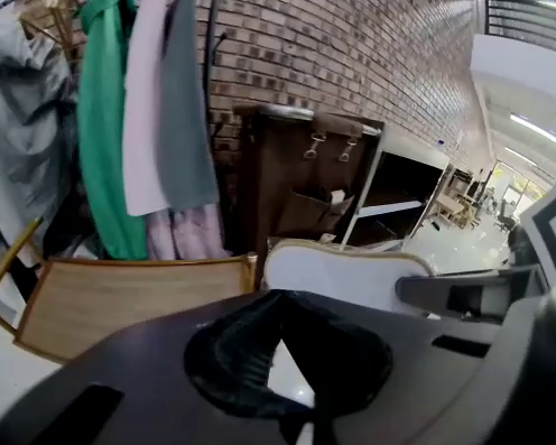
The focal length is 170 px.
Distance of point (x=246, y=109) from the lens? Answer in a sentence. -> It's about 0.367 m away.
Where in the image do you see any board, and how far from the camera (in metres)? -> (x=132, y=299), 0.317 m
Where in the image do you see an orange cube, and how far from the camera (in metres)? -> The camera can't see the orange cube from here.
